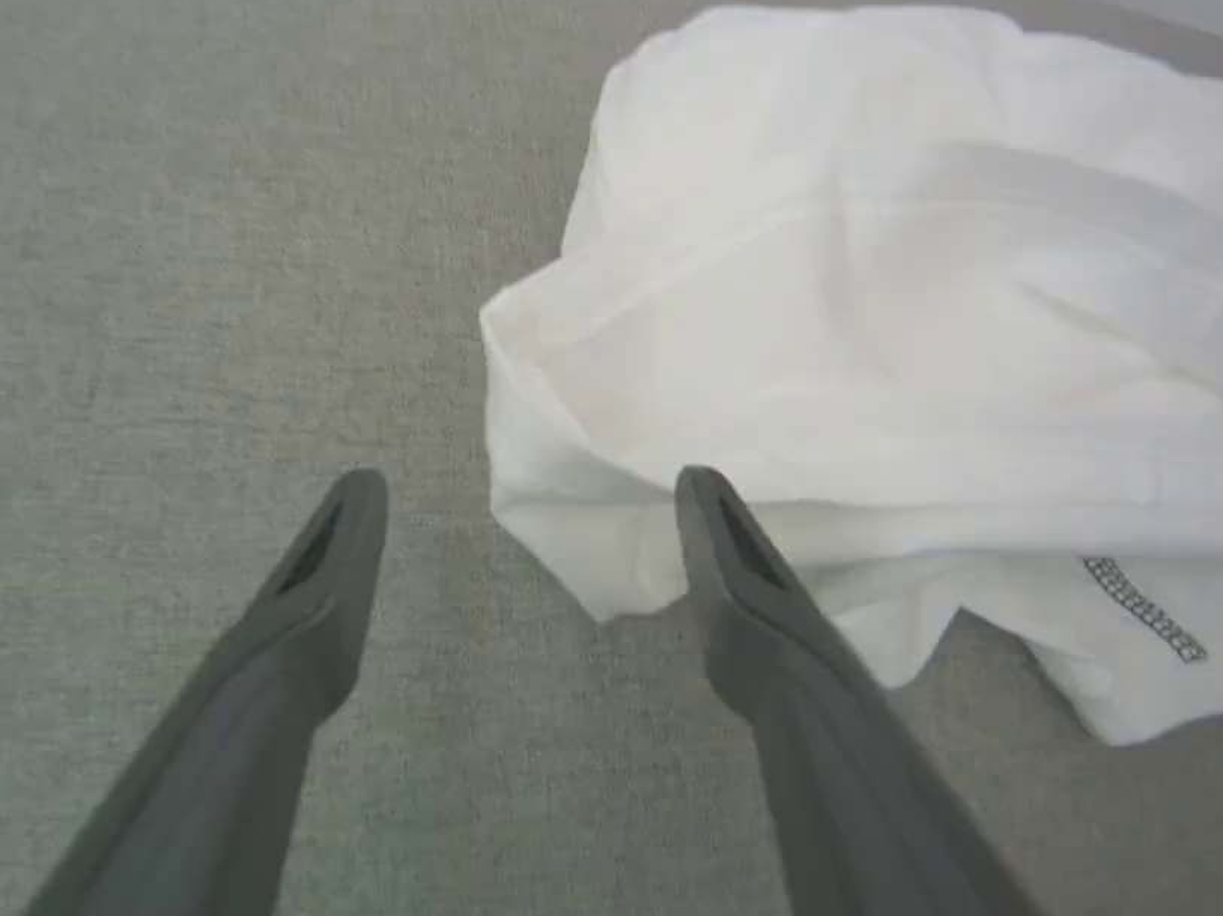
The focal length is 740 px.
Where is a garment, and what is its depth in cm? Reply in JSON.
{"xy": [1043, 298], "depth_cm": 16.6}
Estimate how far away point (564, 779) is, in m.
0.155
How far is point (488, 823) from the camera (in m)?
0.150
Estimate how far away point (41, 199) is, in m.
0.185
